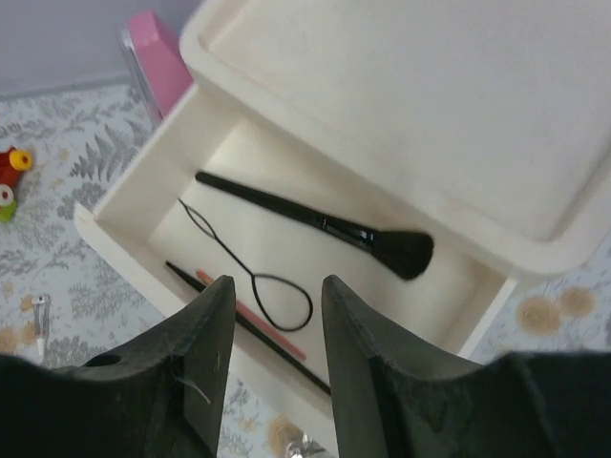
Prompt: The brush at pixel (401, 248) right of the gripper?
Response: Yes.

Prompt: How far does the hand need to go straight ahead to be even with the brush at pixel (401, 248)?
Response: Approximately 0.09 m.

